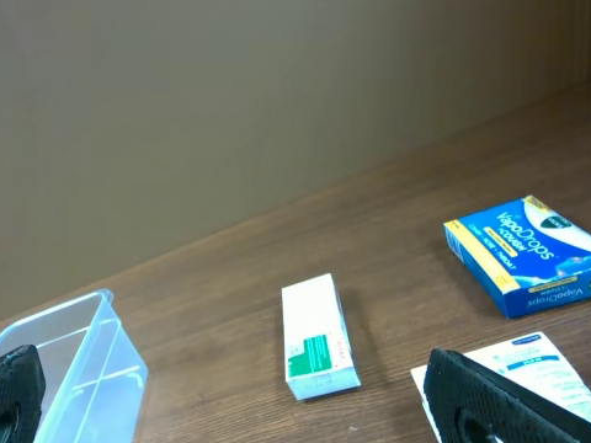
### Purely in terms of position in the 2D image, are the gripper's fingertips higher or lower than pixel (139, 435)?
Higher

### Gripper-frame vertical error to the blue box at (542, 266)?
Down by 0.08 m

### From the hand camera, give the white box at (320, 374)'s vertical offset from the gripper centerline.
Down by 0.15 m

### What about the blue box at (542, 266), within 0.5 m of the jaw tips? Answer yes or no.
Yes

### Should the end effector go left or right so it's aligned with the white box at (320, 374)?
Right

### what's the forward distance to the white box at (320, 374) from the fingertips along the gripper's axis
Roughly 0.15 m

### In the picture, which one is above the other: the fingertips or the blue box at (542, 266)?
The blue box at (542, 266)

